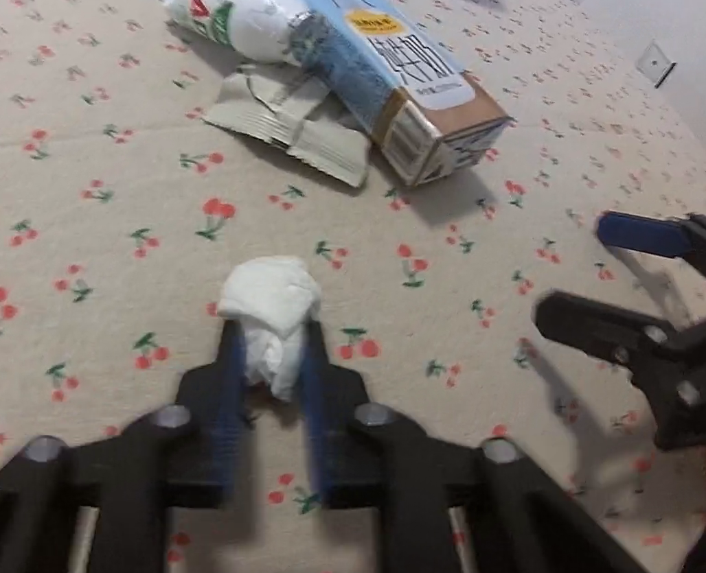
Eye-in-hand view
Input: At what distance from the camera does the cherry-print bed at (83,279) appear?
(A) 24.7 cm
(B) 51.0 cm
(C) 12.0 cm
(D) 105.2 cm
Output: (C)
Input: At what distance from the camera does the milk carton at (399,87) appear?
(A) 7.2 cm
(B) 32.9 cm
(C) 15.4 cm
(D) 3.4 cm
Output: (C)
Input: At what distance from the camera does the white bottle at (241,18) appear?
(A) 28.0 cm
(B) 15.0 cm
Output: (B)
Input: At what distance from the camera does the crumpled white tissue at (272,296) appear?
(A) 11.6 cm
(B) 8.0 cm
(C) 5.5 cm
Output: (A)
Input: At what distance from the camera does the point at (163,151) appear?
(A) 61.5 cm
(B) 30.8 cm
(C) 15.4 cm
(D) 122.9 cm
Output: (C)
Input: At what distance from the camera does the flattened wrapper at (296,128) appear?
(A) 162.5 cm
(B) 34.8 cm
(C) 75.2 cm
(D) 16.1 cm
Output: (D)
